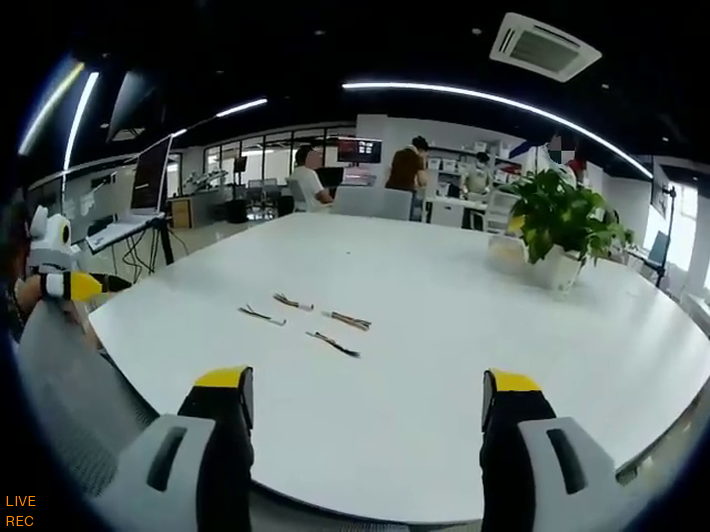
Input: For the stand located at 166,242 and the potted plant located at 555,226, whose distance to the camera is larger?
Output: stand
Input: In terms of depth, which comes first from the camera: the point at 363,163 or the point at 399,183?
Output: point at 399,183
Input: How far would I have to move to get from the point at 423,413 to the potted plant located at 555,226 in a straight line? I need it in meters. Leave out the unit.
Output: 0.534
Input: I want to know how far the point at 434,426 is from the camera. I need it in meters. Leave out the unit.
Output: 0.198
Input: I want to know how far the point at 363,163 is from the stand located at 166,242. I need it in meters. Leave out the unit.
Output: 3.072
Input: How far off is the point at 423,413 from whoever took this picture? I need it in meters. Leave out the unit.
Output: 0.213
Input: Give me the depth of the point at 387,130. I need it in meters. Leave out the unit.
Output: 4.976
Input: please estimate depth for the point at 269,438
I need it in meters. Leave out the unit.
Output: 0.172
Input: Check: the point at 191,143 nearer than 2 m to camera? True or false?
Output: false
